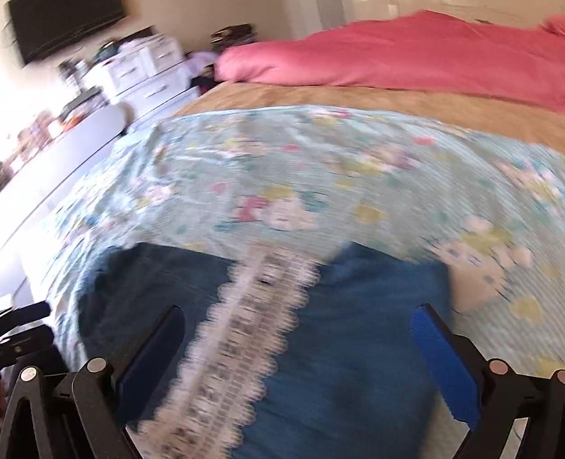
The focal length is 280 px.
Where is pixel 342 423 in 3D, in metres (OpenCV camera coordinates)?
(0.037, 0.126, 0.146)

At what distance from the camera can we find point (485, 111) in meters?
0.405

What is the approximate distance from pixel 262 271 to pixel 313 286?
0.144ft

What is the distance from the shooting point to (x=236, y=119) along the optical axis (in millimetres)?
583

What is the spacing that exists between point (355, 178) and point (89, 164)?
4.439ft

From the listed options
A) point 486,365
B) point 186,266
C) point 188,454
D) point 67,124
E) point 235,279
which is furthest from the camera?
point 67,124

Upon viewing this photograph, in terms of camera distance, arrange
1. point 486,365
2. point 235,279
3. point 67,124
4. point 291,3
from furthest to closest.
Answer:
point 291,3 > point 67,124 > point 235,279 > point 486,365

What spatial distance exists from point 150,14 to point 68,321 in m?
2.098

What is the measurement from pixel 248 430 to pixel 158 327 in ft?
0.416

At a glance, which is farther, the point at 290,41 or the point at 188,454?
the point at 290,41

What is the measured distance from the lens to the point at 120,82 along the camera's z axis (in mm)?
1165

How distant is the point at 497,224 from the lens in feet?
0.752

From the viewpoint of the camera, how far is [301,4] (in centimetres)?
252.6

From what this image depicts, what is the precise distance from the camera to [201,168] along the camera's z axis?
45.6cm

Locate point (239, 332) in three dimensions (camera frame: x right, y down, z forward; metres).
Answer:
(-0.033, 0.076, 0.197)

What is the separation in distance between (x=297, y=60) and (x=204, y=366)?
0.724m

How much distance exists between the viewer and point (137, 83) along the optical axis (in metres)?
1.256

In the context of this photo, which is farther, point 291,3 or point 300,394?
point 291,3

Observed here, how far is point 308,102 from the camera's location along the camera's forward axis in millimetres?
567

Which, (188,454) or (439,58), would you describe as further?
(439,58)

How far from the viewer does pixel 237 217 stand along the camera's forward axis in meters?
0.340

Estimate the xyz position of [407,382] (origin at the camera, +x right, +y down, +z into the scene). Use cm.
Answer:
(8.0, 9.9, 14.7)

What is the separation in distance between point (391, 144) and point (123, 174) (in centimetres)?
54.5
